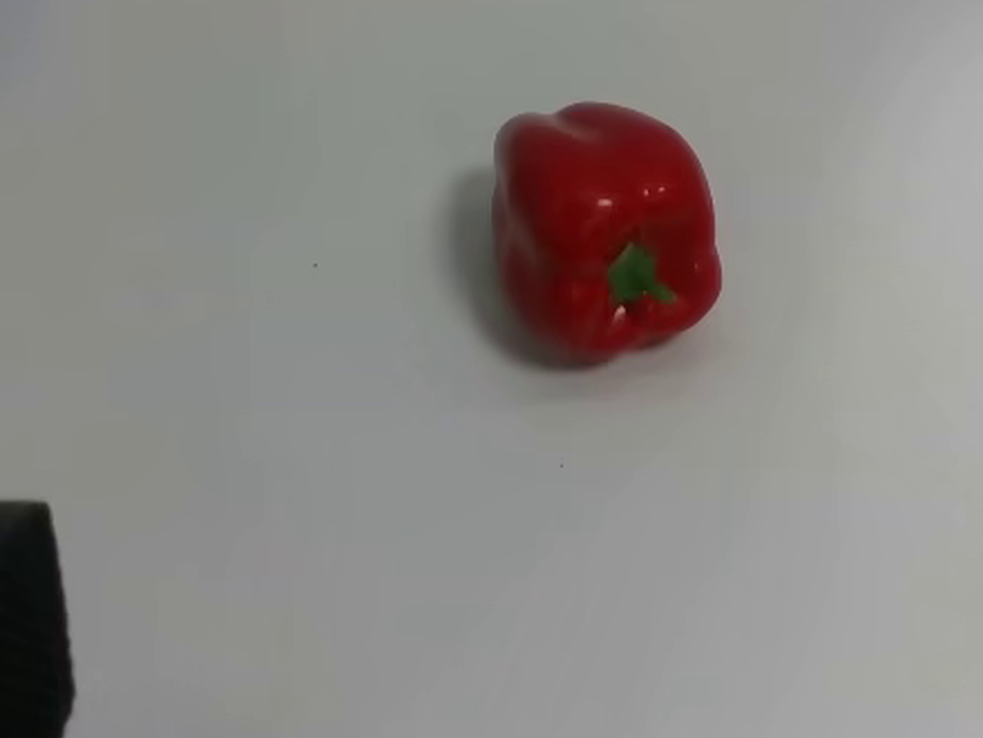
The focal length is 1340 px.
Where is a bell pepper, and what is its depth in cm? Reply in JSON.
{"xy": [604, 215], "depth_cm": 41.7}
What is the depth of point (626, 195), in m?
0.420
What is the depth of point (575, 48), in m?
0.561
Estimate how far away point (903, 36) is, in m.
0.568
